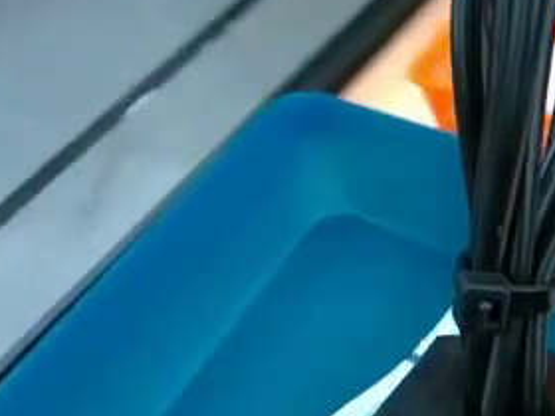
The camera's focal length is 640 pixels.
### From this vantage point, how far off is the surface at (36,52)?
2.3 m

### Compared with the surface at (20,173), is the surface at (488,105) farther from the camera? (yes/no)
no

### I'm trying to tell which is farther from the camera, the surface at (302,8) or the surface at (86,357).
the surface at (302,8)

